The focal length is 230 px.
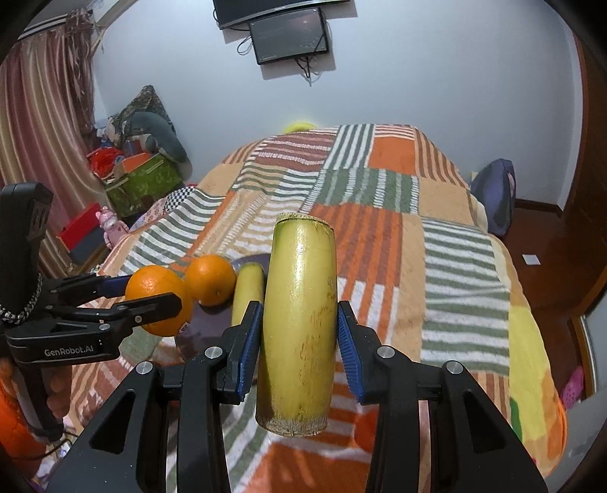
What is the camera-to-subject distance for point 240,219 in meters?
0.424

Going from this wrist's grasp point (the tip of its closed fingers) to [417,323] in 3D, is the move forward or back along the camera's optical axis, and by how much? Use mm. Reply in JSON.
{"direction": "forward", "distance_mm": 96}

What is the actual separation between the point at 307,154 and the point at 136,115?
4.802 ft

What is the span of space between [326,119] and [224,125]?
65.3cm

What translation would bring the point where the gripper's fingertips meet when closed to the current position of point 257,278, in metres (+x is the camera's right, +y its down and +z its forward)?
(-0.050, -0.003, 0.160)

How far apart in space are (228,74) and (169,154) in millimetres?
686

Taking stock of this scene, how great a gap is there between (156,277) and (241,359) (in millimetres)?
126

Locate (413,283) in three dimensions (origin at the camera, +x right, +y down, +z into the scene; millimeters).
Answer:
(145, 40, 264)

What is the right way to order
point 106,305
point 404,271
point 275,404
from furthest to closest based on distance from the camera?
point 106,305
point 404,271
point 275,404

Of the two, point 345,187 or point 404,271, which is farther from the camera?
point 345,187

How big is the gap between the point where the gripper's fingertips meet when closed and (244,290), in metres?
0.157

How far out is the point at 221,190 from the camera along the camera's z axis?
53.3 centimetres

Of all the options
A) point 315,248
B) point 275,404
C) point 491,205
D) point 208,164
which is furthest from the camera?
point 208,164

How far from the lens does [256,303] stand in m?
0.113

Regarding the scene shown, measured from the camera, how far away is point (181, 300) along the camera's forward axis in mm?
166

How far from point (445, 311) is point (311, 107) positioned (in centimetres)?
128.4

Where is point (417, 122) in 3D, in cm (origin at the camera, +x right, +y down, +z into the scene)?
(68.3, -72.9, 105.1)

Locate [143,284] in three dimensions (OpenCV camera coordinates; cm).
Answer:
(-12.0, 2.6, 15.4)

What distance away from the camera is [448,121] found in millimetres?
984

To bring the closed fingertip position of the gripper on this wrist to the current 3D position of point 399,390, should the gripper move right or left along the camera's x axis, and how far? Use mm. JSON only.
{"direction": "right", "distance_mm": 30}

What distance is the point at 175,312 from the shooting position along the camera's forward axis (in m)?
0.150

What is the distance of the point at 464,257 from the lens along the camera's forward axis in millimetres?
278

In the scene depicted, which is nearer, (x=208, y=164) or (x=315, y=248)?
(x=315, y=248)

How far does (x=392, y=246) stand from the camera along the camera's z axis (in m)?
0.313

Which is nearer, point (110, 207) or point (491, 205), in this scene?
point (491, 205)

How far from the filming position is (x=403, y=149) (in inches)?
20.15

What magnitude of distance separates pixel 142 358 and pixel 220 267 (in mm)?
171
